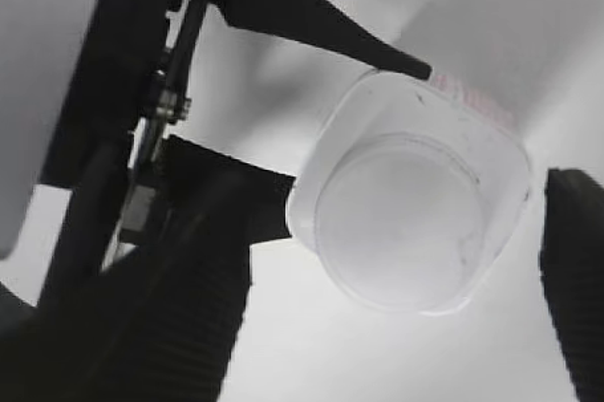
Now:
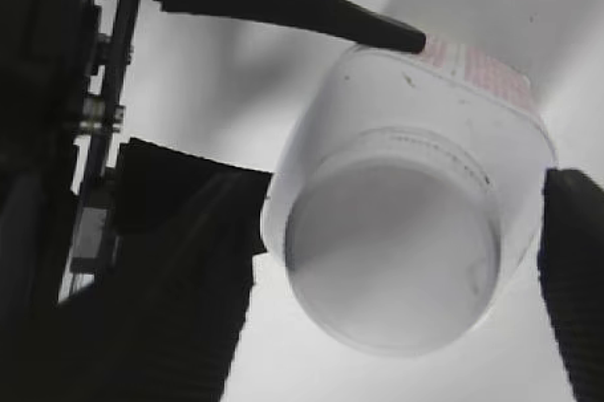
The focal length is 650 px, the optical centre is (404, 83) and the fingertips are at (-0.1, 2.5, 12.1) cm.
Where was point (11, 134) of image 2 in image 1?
[105, 112]
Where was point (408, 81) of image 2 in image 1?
[419, 99]
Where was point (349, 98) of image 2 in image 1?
[372, 108]
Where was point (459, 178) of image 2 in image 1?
[458, 174]
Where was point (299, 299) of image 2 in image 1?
[321, 258]
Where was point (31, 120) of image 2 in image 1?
[122, 102]
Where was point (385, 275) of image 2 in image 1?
[392, 244]
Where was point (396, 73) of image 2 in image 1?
[410, 92]
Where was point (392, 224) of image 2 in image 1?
[402, 205]
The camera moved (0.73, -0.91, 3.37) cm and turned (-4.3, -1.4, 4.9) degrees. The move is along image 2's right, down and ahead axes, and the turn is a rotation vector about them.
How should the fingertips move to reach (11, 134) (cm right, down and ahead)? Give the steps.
In image 1: (105, 112)
Lens distortion: small
Without the rotation = (105, 112) rotated by (4.3, 1.4, -4.9) degrees = (126, 88)
Disparity in x = 126 - 11 = 115 px
Pixels from centre = 126 - 404 = -278 px
Depth = (focal length × move right - pixels from centre × move ahead) / disparity = (650 × 0.73 - (-278) × 3.37) / 115 = (474.5 - (-936.86)) / 115 = 1411.36 / 115 = 12.3 cm
Right of the camera = (x - centre x) × depth / focal length = (11 - 404) × 12.3 / 650 = -7.4 cm
Down from the camera = (y - centre y) × depth / focal length = (134 - 83) × 12.3 / 650 = 1.0 cm
From the fingertips = (right, down, depth) - fingertips = (-7.4, 1.0, 12.3) - (-0.1, 2.5, 12.1) = (-7.3, -1.5, 0.2) cm
If I closed now, would that point be between the fingertips? no
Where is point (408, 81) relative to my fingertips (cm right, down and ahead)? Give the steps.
In image 1: (419, 99)
Lens distortion: small
Without the rotation = (419, 99) rotated by (4.3, 1.4, -4.9) degrees = (434, 48)
Disparity in y = 48 - 81 = -33 px
Pixels from centre = 48 - 83 = -35 px
Depth = (focal length × move down - pixels from centre × move ahead) / disparity = (650 × (-0.91) - (-35) × 3.37) / (-33) = (-591.5 - (-117.95)) / (-33) = -473.55 / (-33) = 14.3 cm
Right of the camera = (x - centre x) × depth / focal length = (408 - 404) × 14.3 / 650 = 0.1 cm
Down from the camera = (y - centre y) × depth / focal length = (81 - 83) × 14.3 / 650 = 0.0 cm
From the fingertips = (right, down, depth) - fingertips = (0.1, 0.0, 14.3) - (-0.1, 2.5, 12.1) = (0.2, -2.5, 2.2) cm
If I closed now, would that point be between the fingertips? no
